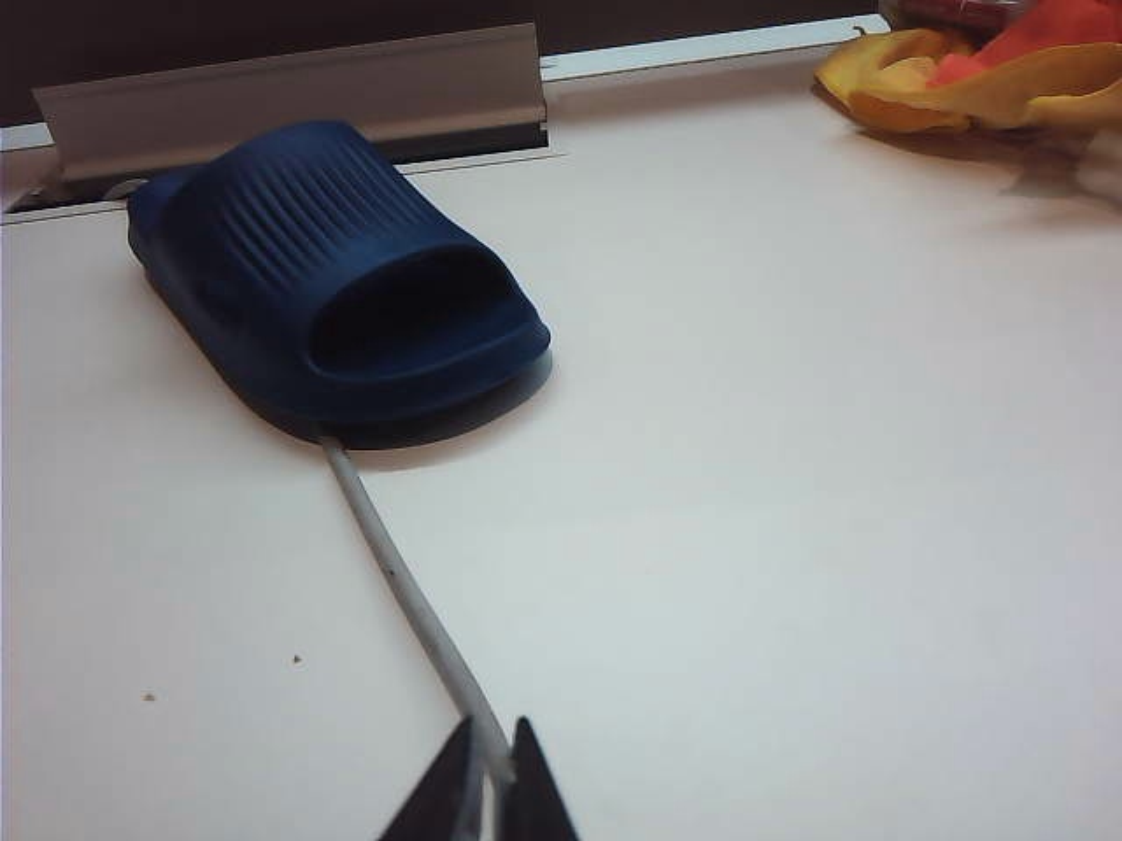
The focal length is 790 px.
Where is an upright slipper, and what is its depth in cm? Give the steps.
Pixel: (342, 270)
Opposite edges: (231, 149), (452, 437)
Size in the image = √((452 − 231)² + (437 − 149)²) = 363 px
True size ≈ 15.4 cm
Distance from the camera = focal length × true size / size in the image = 790 × 15.4 / 363 = 33.5 cm
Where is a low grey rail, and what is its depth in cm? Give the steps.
Pixel: (298, 86)
Opposite edges: (55, 147), (542, 84)
Size in the image = √((542 − 55)² + (147 − 84)²) = 491 px
True size ≈ 37.1 cm
Distance from the camera = focal length × true size / size in the image = 790 × 37.1 / 491 = 59.7 cm
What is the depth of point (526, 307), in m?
0.329
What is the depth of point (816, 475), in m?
0.272
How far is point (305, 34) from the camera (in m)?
0.593
